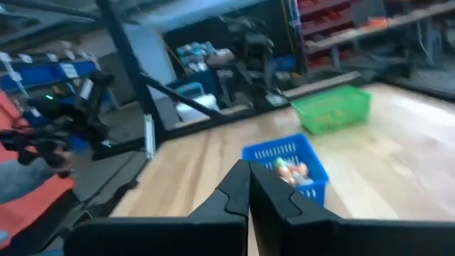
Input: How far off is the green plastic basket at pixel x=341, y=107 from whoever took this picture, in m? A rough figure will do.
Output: 0.48 metres
